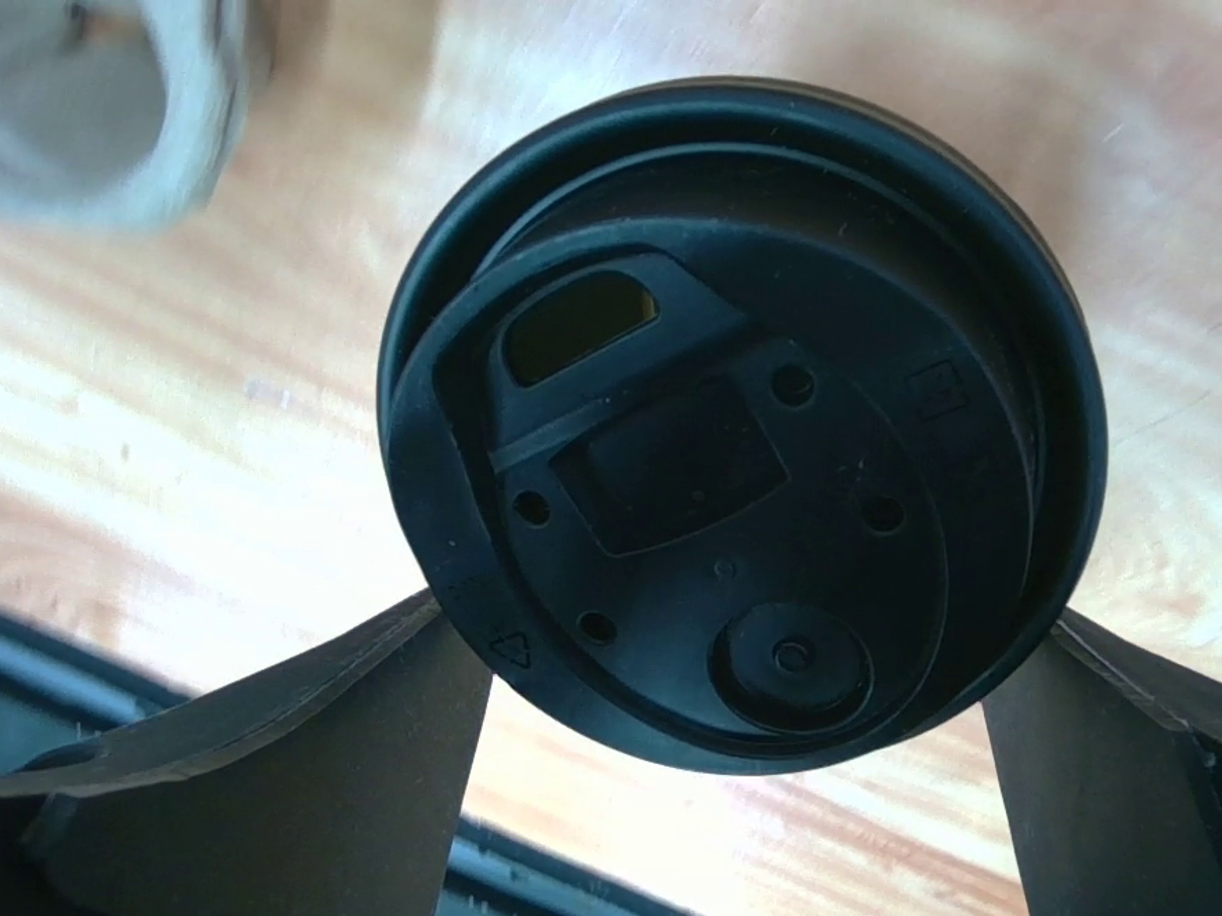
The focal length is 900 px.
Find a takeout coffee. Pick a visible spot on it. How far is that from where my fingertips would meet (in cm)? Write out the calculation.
Where the fingertips would meet: pixel (729, 598), depth ≈ 14.9 cm
Takeout coffee: pixel (743, 426), depth ≈ 9.1 cm
Ahead = object depth - fingertip depth = 9.1 - 14.9 = -5.8 cm
Right of the fingertips ≈ 0.2 cm
Down from the fingertips ≈ -2.4 cm
Distance = √(ahead² + right² + down²) = √((-5.8)² + 0.2² + (-2.4)²) = 6.3 cm
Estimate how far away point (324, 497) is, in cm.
23.6
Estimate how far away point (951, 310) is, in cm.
8.3
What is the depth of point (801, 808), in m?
0.258
